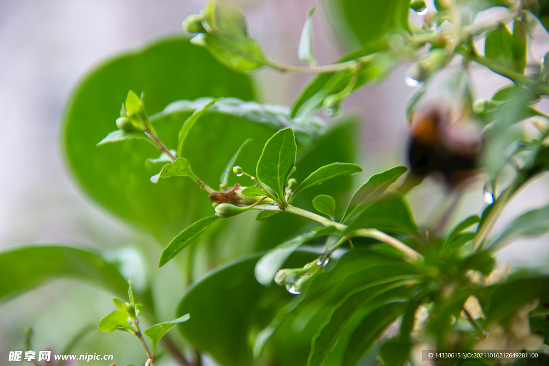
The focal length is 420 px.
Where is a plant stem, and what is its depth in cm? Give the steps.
Pixel: (390, 243)
Endpoints: (355, 230), (422, 258)
Size in pixels = sqrt((422 - 355)^2 + (258 - 230)^2) = 73 px
Real size: about 2.3 cm
Distance from the camera = focal length * real size / size in pixels = 420 * 2.3 / 73 = 13.2 cm
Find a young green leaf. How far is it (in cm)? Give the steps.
Pixel: (277, 161)
Endpoints: (271, 188), (286, 128)
Size in pixels = sqrt((286 - 271)^2 + (188 - 128)^2) = 62 px
Real size: about 1.7 cm
Distance from the camera = focal length * real size / size in pixels = 420 * 1.7 / 62 = 11.5 cm
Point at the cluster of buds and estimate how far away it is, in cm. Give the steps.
Pixel: (295, 277)
Endpoints: (277, 284), (317, 266)
Size in pixels = sqrt((317 - 277)^2 + (284 - 266)^2) = 44 px
Real size: about 1.2 cm
Distance from the camera = focal length * real size / size in pixels = 420 * 1.2 / 44 = 11.5 cm
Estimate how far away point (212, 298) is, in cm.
16.0
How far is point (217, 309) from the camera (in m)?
0.165
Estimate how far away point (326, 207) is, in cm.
12.7
